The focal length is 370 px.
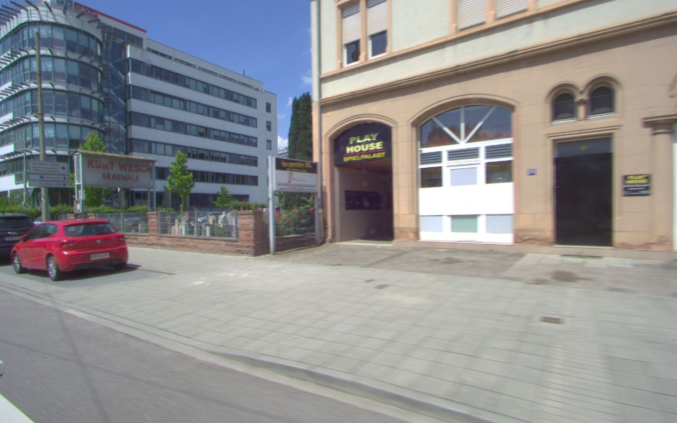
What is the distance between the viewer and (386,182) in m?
16.3

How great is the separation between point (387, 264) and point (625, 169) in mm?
5574

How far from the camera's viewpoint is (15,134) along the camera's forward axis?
38261 millimetres

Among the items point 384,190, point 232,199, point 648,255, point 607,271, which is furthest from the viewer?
point 232,199

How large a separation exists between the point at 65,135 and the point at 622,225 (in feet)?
147

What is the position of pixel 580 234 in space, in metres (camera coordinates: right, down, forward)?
(5.81, 0.54, 9.03)

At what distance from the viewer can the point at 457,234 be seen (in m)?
10.9

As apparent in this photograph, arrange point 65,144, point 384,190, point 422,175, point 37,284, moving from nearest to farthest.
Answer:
point 37,284, point 422,175, point 384,190, point 65,144

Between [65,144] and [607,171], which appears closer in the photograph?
[607,171]

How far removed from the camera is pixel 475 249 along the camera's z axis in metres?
10.1

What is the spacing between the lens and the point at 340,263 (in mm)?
9465

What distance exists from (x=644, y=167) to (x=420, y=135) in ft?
17.9

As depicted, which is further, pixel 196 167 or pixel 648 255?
pixel 196 167

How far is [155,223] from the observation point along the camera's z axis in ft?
47.1

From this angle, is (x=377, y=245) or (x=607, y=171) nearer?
(x=607, y=171)

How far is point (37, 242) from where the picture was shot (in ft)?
31.8

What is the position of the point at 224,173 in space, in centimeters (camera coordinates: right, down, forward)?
(-1723, -548, 5639)

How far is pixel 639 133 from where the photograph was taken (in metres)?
8.14

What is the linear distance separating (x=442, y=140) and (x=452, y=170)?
97 cm

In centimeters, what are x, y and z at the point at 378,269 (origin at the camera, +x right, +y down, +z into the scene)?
(89, 125, 834)

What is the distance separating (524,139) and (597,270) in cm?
356

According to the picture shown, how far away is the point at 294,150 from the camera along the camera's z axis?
13.7 metres

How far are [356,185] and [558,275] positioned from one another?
27.3 feet
